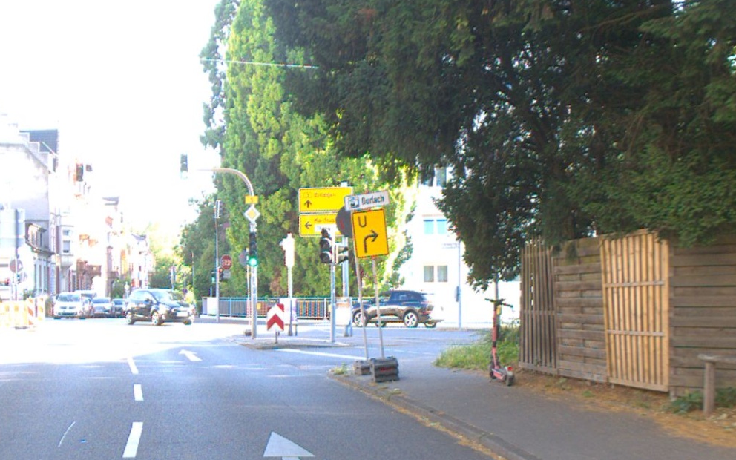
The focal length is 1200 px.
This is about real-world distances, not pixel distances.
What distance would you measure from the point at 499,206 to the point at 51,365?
8.55 m

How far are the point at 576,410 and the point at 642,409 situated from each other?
2.28 ft

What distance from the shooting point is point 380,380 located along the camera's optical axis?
18.1 metres

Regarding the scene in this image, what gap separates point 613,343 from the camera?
15.3m

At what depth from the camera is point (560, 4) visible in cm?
1455

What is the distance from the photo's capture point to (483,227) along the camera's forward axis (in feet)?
62.4

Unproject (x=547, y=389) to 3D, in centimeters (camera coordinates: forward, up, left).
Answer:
(1501, -189, -222)

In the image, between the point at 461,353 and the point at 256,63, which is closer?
the point at 461,353

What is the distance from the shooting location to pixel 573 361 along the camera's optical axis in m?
16.7

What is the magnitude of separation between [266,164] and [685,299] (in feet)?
176

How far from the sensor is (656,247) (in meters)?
14.0

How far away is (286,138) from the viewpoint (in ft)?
217

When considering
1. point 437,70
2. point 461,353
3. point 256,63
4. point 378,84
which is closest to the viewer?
point 437,70

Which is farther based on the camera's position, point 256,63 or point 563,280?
point 256,63

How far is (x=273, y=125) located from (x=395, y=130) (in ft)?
166

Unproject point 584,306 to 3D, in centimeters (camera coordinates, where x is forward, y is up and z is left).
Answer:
(1624, -98, -287)

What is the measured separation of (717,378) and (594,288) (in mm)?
3376

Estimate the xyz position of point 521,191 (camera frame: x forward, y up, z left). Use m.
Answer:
(20.03, 0.61, -2.52)

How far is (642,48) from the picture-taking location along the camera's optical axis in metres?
14.0

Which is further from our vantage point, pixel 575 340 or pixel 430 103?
pixel 575 340

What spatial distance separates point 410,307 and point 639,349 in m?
38.9

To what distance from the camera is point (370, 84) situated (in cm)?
1680

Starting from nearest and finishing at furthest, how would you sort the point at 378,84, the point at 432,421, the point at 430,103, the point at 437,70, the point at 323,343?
the point at 432,421 → the point at 437,70 → the point at 430,103 → the point at 378,84 → the point at 323,343
